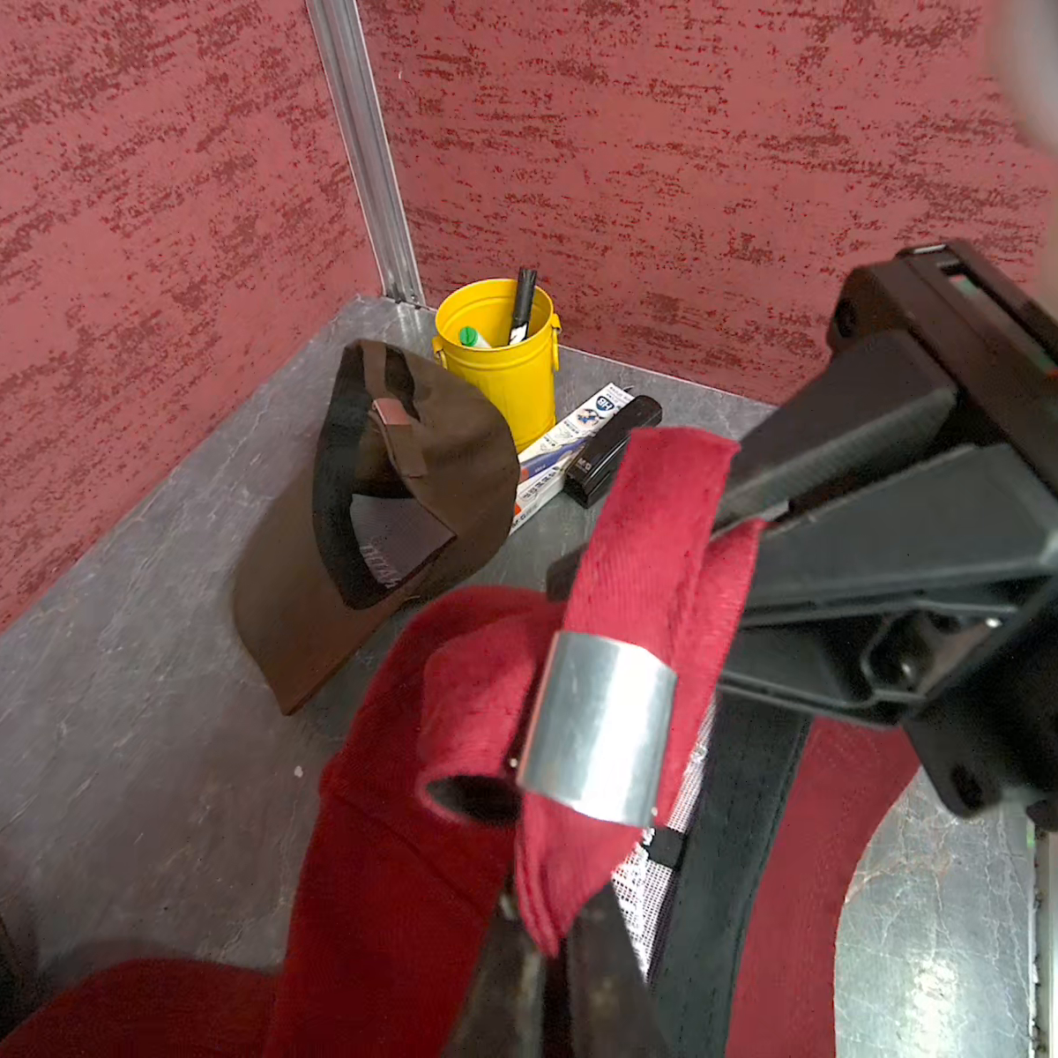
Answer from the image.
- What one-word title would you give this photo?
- Caps
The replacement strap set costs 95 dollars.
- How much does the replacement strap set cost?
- It costs 95 dollars.
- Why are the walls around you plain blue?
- They aren't; they're mottled red.
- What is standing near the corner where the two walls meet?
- A yellow bucket holding markers
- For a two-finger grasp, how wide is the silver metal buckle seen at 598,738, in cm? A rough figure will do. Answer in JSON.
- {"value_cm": 2}
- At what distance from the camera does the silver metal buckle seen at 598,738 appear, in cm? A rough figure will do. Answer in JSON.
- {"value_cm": 8}
